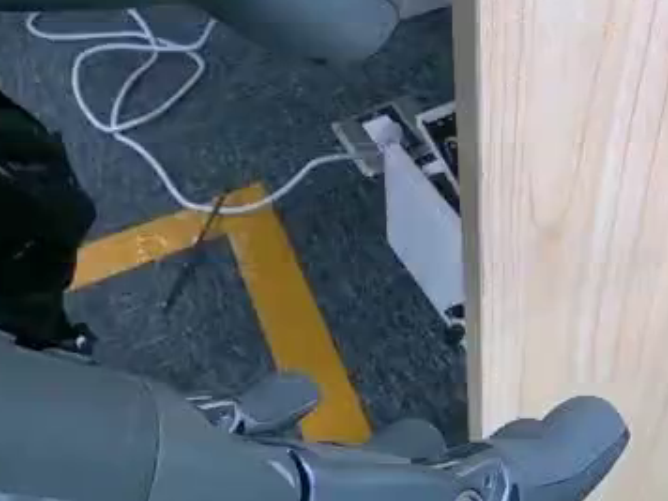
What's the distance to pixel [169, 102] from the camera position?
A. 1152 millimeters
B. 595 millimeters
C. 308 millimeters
A
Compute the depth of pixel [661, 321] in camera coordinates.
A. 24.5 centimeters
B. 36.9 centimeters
B
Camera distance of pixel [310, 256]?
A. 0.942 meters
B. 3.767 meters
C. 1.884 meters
A
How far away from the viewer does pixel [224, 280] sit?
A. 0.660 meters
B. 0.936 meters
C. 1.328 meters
B
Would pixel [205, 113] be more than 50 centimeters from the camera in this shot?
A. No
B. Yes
B
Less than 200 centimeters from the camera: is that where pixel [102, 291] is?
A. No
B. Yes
B
